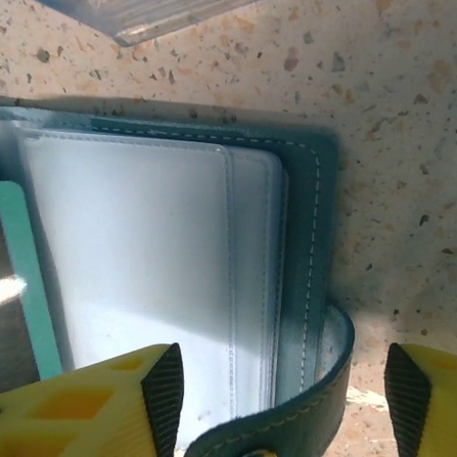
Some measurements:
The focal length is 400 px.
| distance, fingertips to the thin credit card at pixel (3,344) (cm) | 7.7 |
